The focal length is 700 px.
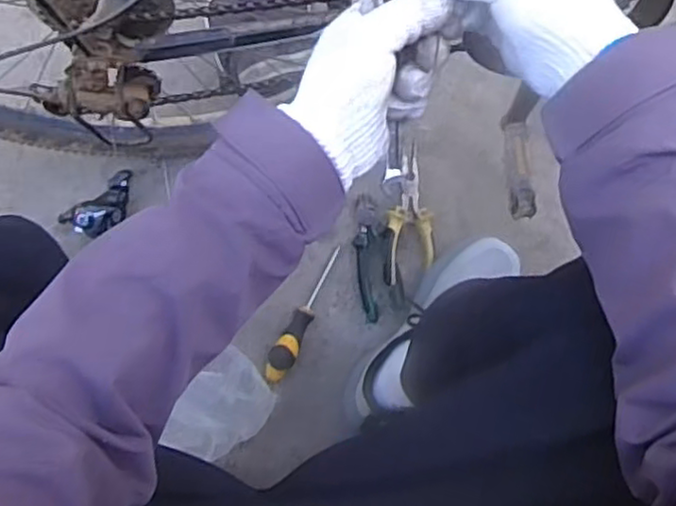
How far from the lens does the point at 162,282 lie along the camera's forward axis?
0.407 metres

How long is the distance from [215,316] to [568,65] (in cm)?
26.5

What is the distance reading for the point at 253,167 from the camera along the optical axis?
0.420 metres

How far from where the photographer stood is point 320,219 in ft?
1.498

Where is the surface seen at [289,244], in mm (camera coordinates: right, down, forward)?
(-31, -5, 448)

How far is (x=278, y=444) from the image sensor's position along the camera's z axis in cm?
91.7

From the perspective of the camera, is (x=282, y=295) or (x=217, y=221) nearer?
(x=217, y=221)

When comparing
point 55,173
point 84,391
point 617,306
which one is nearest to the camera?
point 84,391

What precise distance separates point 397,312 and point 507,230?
0.595 feet

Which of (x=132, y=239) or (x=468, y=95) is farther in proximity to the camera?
(x=468, y=95)

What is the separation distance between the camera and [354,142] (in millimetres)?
451

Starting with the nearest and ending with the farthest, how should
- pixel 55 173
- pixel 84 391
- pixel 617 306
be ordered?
pixel 84 391, pixel 617 306, pixel 55 173

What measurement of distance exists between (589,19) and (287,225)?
0.723 feet

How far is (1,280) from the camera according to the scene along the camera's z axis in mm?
673

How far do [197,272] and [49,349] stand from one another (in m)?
0.091

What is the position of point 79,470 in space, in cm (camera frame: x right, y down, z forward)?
(-13.1, 11.0, 35.4)

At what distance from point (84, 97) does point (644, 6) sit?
521 millimetres

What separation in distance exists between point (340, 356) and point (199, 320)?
533mm

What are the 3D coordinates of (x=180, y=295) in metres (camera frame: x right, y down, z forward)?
(-0.092, 0.025, 0.409)

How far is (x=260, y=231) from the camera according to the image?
42.8 cm

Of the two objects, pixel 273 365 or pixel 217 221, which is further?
pixel 273 365

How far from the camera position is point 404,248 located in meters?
0.943

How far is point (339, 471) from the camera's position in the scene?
0.601 metres
